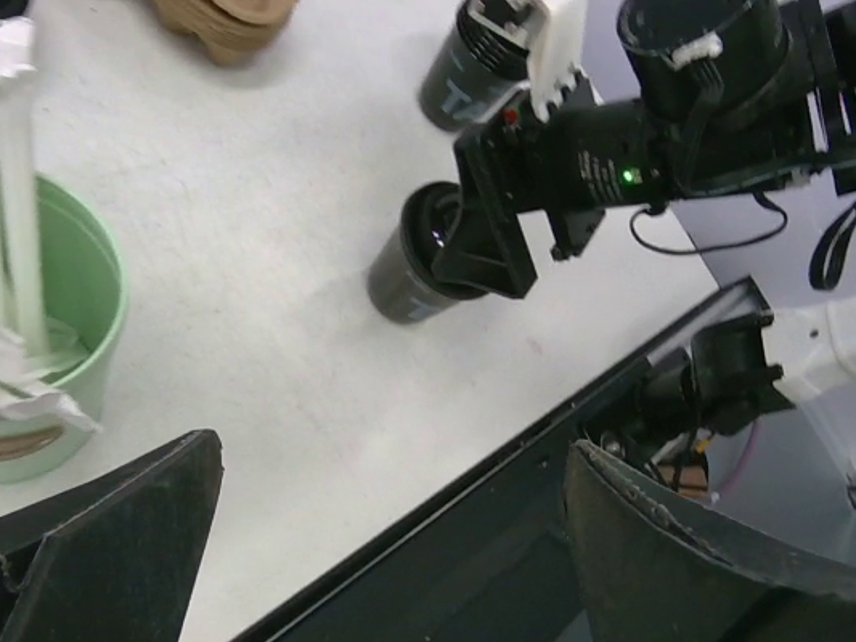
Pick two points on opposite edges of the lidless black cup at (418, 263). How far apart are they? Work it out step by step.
Actual size ≈ 8.3 cm
Edges: (404, 206), (432, 315)
Size in the image = √((432 − 404)² + (315 − 206)²) = 113 px
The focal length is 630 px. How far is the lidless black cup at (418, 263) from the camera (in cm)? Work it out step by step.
Depth = focal length × actual size / size in the image = 630 × 8.3 / 113 = 46.3 cm
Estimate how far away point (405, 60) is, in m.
0.624
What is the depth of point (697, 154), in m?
0.282
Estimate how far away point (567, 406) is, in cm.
57.9
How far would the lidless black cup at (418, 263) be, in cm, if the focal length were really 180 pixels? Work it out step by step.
Depth = focal length × actual size / size in the image = 180 × 8.3 / 113 = 13.2 cm
